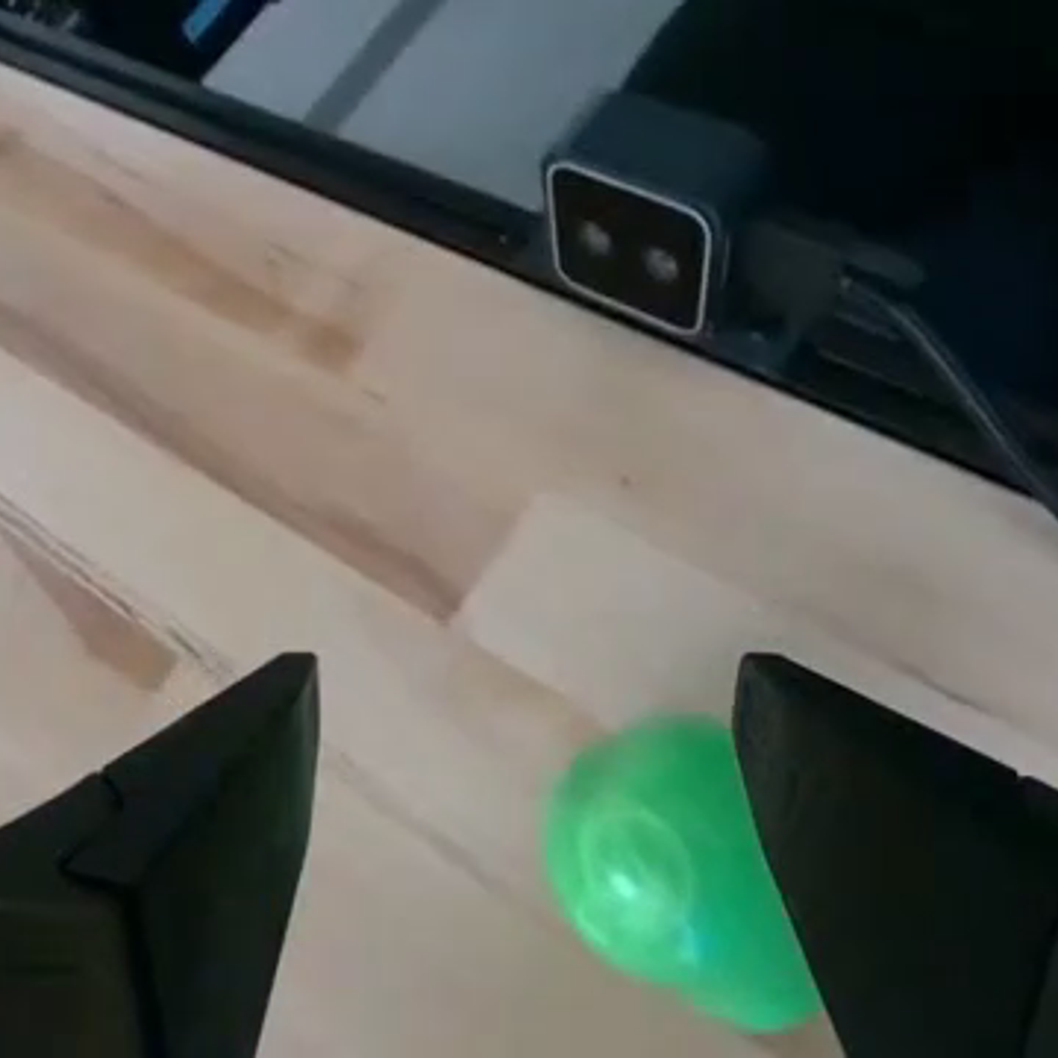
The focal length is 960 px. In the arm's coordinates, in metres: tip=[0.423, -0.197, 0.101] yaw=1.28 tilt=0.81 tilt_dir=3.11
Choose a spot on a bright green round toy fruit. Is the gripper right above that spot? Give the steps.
Bright green round toy fruit: at (671, 900)
Going straight down, the gripper lands at: (614, 796)
Gap right in the image: about 0.008 m
Gap up in the image: about -0.017 m
Image right, in the arm's axes = (cos(yaw), sin(yaw)) = (cos(1.28), sin(1.28)) = (0.287, 0.958)
Image up, in the arm's axes = (-sin(yaw), cos(yaw)) = (-0.958, 0.287)
Move = gap right * image right + gap up * image up = 0.008 * (0.287, 0.958) + (-0.017) * (-0.958, 0.287) = (0.019, 0.003) m
New position = tip + move = (0.423, -0.197) + (0.019, 0.003) = (0.442, -0.194) m
Distance to move = sqrt(0.019^2 + 0.003^2) = 0.019 m
Lined up (within 0.02 m)? 0.019 < 0.02, so yes
